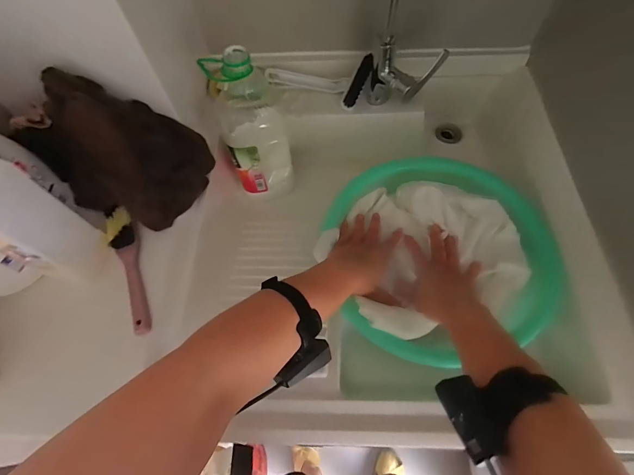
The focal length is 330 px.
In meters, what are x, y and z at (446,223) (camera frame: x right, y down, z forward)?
(0.222, -0.024, 0.570)

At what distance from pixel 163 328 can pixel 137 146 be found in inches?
10.64

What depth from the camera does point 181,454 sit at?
227 millimetres

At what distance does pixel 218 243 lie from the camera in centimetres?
57.1

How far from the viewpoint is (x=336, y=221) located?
1.901ft

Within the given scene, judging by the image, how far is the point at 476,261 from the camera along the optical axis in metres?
0.547

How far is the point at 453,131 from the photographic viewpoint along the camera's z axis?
76.1 centimetres

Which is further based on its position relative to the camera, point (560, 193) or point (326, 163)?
point (326, 163)

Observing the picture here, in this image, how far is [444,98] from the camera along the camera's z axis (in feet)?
2.445

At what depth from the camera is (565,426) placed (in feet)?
0.878

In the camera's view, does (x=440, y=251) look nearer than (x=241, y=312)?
No

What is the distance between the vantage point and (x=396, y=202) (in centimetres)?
59.3

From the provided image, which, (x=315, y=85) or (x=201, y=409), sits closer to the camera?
(x=201, y=409)

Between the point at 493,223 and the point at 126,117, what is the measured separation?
0.586 metres

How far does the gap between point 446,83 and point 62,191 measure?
29.93 inches

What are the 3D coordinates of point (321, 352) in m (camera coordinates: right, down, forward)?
(0.006, 0.137, 0.399)

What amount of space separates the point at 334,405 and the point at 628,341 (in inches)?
15.34

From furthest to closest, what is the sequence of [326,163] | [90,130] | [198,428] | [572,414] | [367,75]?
[326,163]
[367,75]
[90,130]
[572,414]
[198,428]

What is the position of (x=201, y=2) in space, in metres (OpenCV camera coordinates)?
(-0.217, -0.444, 0.629)

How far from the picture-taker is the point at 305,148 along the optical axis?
0.708 metres

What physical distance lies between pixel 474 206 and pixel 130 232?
55.4cm

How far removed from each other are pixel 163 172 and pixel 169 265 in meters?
0.145

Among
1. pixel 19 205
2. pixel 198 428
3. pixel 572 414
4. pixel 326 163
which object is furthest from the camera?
pixel 326 163
